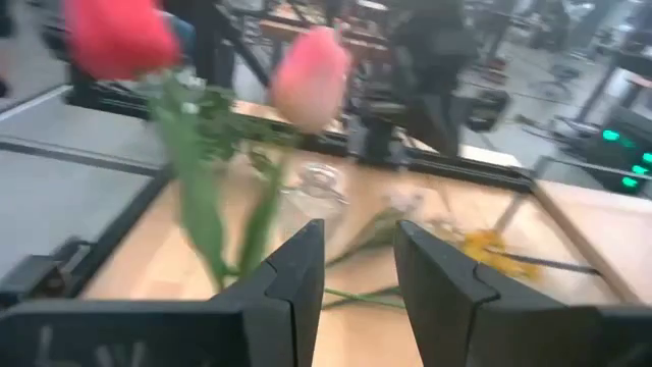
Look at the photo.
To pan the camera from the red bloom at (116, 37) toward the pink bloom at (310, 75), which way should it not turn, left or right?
Left.
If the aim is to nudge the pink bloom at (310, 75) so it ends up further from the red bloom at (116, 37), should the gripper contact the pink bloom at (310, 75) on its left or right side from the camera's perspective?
Left.
